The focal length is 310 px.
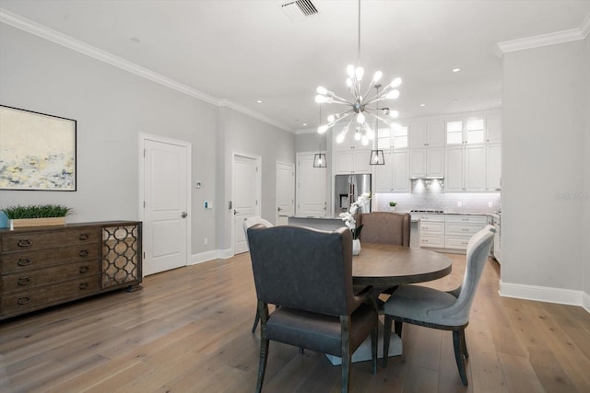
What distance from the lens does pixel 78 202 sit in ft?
11.6

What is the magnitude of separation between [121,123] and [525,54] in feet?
16.4

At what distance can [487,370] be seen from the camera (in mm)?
2029

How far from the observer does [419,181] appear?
674 centimetres

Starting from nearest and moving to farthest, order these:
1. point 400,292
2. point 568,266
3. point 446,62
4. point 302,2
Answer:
point 400,292 < point 302,2 < point 568,266 < point 446,62

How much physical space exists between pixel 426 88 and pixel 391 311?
4095 mm

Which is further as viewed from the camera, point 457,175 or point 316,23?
point 457,175

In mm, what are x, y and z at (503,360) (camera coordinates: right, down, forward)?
(1476, 1160, 2158)

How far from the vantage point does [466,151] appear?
20.1 ft

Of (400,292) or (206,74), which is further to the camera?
(206,74)

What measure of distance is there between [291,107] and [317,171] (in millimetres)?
2178

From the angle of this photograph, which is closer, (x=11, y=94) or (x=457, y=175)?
(x=11, y=94)

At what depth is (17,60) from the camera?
304cm

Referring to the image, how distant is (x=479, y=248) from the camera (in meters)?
1.75

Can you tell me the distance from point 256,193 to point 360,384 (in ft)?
16.4

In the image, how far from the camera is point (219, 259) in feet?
18.4

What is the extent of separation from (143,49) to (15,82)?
1.31 meters

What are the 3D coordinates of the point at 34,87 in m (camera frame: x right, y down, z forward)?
(-2.71, -1.13, 3.18)

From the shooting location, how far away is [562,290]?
3.35 metres

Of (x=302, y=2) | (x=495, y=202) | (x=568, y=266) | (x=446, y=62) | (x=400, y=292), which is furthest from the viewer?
(x=495, y=202)

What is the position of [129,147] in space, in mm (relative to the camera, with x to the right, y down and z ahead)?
(-2219, -655, 4094)

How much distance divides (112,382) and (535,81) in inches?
191

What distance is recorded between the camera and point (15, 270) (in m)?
2.73
